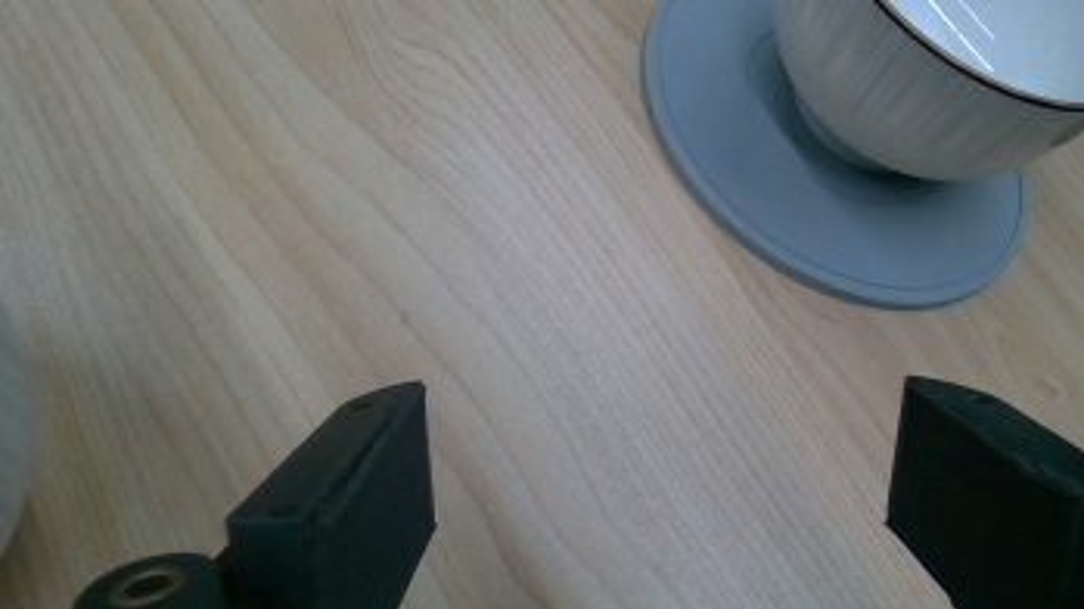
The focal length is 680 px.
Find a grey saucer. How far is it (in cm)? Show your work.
Location: (889, 240)
Opposite edges: (644, 46), (987, 282)
Size in pixels = √((987 - 644)² + (282 - 46)²) = 416 px
Physical size ≈ 14.7 cm
Depth = focal length · physical size / size in pixels = 680 · 14.7 / 416 = 24.0 cm
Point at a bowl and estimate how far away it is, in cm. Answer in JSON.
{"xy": [948, 85], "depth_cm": 17.5}
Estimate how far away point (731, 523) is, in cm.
18.1
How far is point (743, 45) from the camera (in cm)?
25.0
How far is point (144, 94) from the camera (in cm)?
17.9
